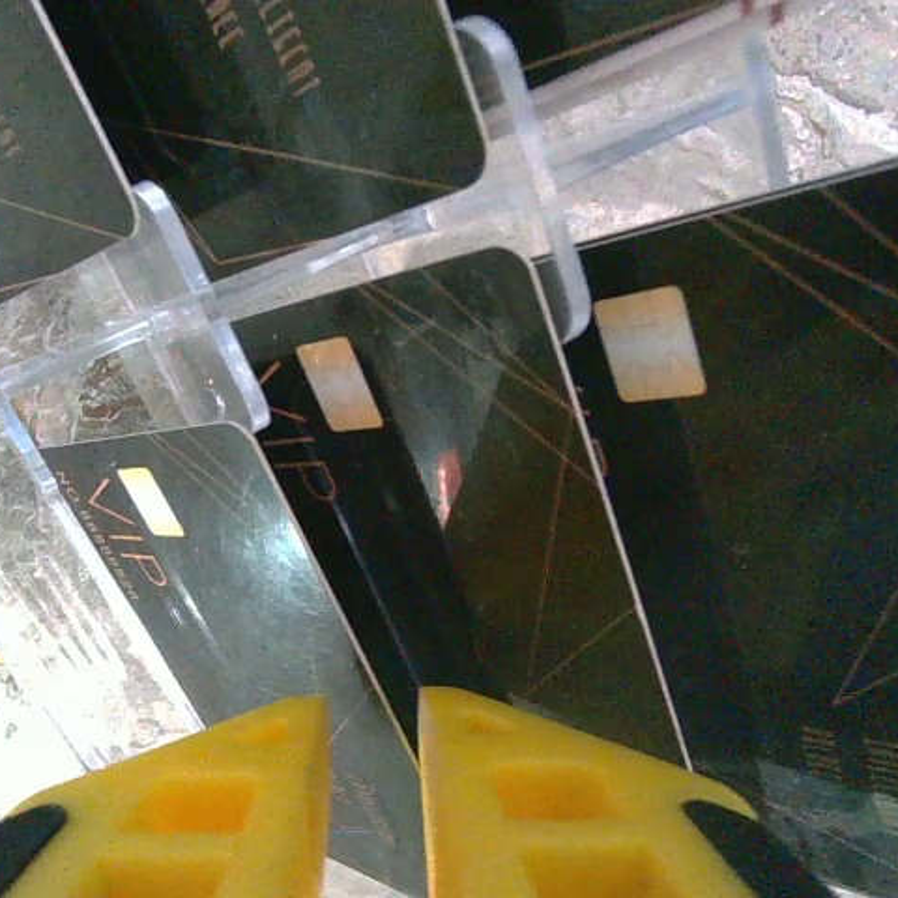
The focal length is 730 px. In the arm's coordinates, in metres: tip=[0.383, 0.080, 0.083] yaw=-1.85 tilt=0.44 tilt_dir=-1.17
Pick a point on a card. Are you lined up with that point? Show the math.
Card: at (294, 122)
Spot straight below the gripper: (373, 726)
Error right in the picture ≈ -0.011 m
Error up in the picture ≈ 0.068 m
Picture right, in the arm's axes = (cos(yaw), sin(yaw)) = (cos(-1.85), sin(-1.85)) = (-0.276, -0.961)
Picture up, in the arm's axes = (-sin(yaw), cos(yaw)) = (0.961, -0.276)
Move = error right × picture right + error up × picture up = -0.011 × (-0.276, -0.961) + 0.068 × (0.961, -0.276) = (0.068, -0.008) m
Goal = tip + move = (0.383, 0.080) + (0.068, -0.008) = (0.451, 0.072) m
Length of the move = √(0.068² + (-0.008)²) = 0.068 m
Lined up (within 0.02 m)? 0.068 ≥ 0.02, so no
